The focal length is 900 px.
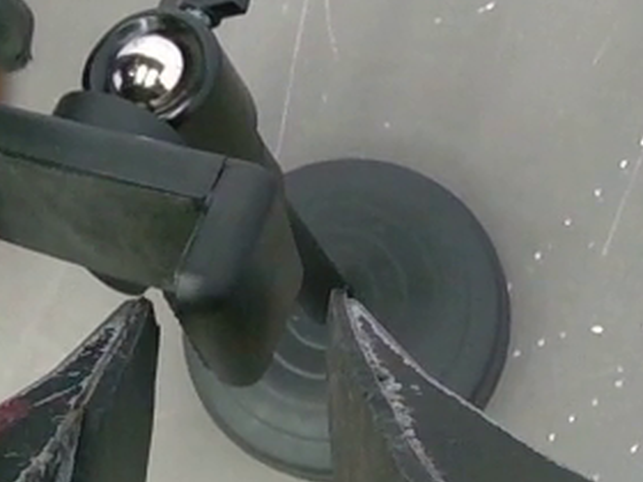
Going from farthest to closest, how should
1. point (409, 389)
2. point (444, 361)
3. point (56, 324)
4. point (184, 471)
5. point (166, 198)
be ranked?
point (56, 324) → point (184, 471) → point (444, 361) → point (166, 198) → point (409, 389)

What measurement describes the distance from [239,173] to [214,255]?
1.3 centimetres

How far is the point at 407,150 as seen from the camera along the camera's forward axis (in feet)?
1.09

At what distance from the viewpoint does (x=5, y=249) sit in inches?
14.15

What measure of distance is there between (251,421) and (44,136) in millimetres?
183

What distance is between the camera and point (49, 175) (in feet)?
0.45

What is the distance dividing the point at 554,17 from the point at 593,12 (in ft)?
0.05

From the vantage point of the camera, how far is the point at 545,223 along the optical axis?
0.31m

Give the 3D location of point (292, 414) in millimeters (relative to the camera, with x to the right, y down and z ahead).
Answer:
(-10, 57, 298)

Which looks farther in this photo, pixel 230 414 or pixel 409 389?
pixel 230 414

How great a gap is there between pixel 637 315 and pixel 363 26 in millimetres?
150

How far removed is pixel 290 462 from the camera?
0.976ft

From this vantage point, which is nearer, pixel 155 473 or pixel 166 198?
pixel 166 198

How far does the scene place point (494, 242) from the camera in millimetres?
315

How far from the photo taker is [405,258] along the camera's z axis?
306 mm

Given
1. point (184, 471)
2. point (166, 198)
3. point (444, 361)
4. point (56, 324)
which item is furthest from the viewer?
point (56, 324)

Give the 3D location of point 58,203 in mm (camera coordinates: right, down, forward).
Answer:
(-42, -6, 143)

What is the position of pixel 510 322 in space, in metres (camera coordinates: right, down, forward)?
(0.062, 0.027, 0.305)

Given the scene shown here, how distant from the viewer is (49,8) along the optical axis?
0.40 meters

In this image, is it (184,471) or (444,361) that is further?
(184,471)

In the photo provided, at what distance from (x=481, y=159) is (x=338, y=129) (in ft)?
0.18

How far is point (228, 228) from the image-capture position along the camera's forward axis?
127 millimetres

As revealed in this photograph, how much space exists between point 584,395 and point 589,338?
19 mm
